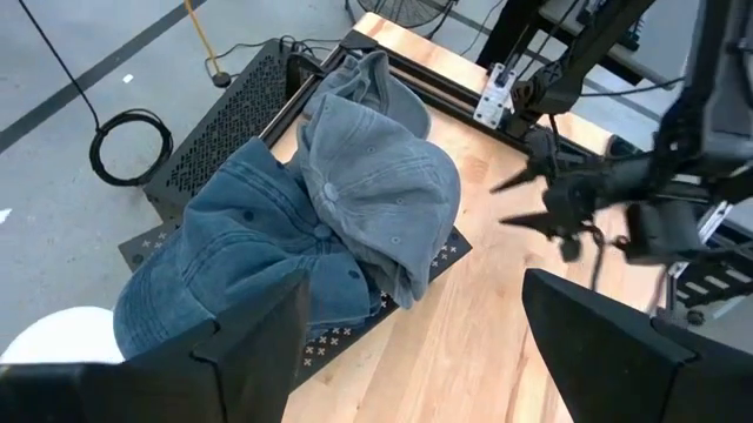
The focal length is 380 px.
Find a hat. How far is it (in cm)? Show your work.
Location: (380, 175)
Opposite edges: (303, 123), (440, 245)
Apparent size = sqrt((440 - 303)^2 + (245 - 123)^2) = 183 px
True size: about 17.1 cm
Depth = focal length * true size / apparent size = 380 * 17.1 / 183 = 35.5 cm
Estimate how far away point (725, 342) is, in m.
1.623
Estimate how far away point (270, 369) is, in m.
0.079
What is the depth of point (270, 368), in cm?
7.9
